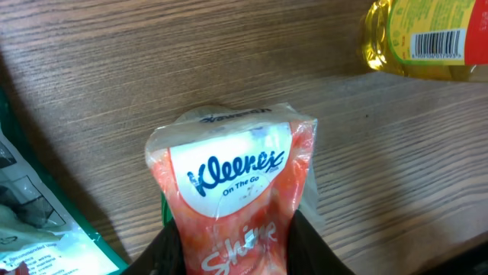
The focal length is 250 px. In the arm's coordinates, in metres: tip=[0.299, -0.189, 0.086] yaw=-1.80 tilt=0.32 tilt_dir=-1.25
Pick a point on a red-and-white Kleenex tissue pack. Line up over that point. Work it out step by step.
Red-and-white Kleenex tissue pack: at (236, 176)
Going straight down, the gripper lands at: (241, 226)
Offset right in the picture ≈ -0.007 m
Offset up in the picture ≈ 0.028 m
Picture right, in the arm's axes = (cos(yaw), sin(yaw)) = (cos(-1.80), sin(-1.80)) = (-0.227, -0.974)
Picture up, in the arm's axes = (-sin(yaw), cos(yaw)) = (0.974, -0.227)
Move = offset right · picture right + offset up · picture up = -0.007 · (-0.227, -0.974) + 0.028 · (0.974, -0.227) = (0.029, 0.000) m
Goal = tip + move = (0.299, -0.189) + (0.029, 0.000) = (0.328, -0.189) m
Length of the move = √(0.029² + 0.000²) = 0.029 m
Lined up to begin with (within 0.02 m)? 0.029 ≥ 0.02, so no
